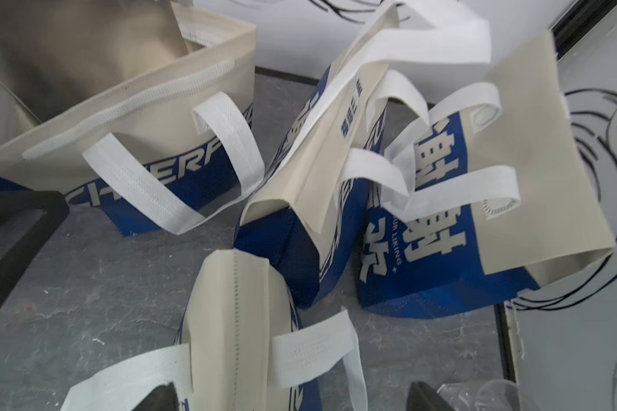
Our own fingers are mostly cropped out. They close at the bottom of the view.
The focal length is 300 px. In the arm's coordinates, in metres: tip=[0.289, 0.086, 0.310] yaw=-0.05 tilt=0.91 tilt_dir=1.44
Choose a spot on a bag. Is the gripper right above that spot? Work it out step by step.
Bag: at (453, 261)
Spot straight below the gripper: (280, 389)
Offset right in the image ≈ 0.153 m
Offset up in the image ≈ 0.095 m
Image right, in the arm's axes = (cos(yaw), sin(yaw)) = (cos(-0.05), sin(-0.05)) = (0.999, -0.050)
Image up, in the arm's axes = (-sin(yaw), cos(yaw)) = (0.050, 0.999)
Move = offset right × image right + offset up × image up = 0.153 × (0.999, -0.050) + 0.095 × (0.050, 0.999) = (0.158, 0.087) m
New position = tip + move = (0.289, 0.086) + (0.158, 0.087) = (0.447, 0.173) m
Distance to move = √(0.158² + 0.087²) = 0.180 m
Lined up (within 0.02 m)? 0.180 ≥ 0.02, so no
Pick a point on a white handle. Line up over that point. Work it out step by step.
White handle: at (217, 116)
Spot straight below the gripper: (280, 389)
Offset right in the image ≈ -0.055 m
Offset up in the image ≈ 0.179 m
Image right, in the arm's axes = (cos(yaw), sin(yaw)) = (cos(-0.05), sin(-0.05)) = (0.999, -0.050)
Image up, in the arm's axes = (-sin(yaw), cos(yaw)) = (0.050, 0.999)
Move = offset right × image right + offset up × image up = -0.055 × (0.999, -0.050) + 0.179 × (0.050, 0.999) = (-0.046, 0.182) m
New position = tip + move = (0.289, 0.086) + (-0.046, 0.182) = (0.243, 0.268) m
Distance to move = √((-0.046)² + 0.182²) = 0.188 m
Lined up already (within 0.02 m)? 0.188 ≥ 0.02, so no
